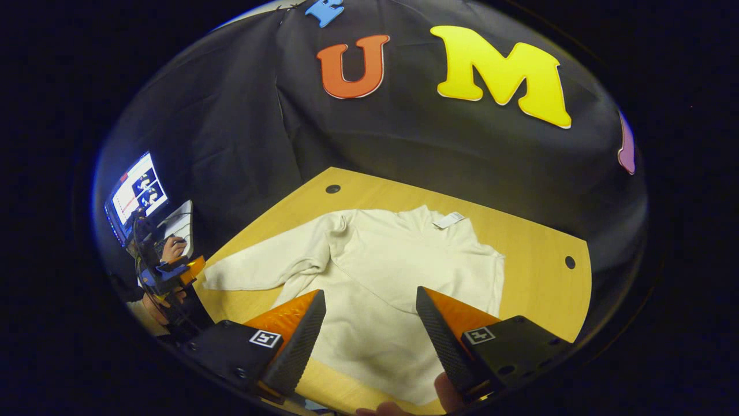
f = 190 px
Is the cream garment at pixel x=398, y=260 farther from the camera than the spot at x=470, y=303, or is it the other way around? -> The cream garment at pixel x=398, y=260.
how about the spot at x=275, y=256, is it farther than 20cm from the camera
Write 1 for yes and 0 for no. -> 1
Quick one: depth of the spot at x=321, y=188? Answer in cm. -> 73.6cm.
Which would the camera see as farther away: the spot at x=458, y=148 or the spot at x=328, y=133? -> The spot at x=328, y=133.
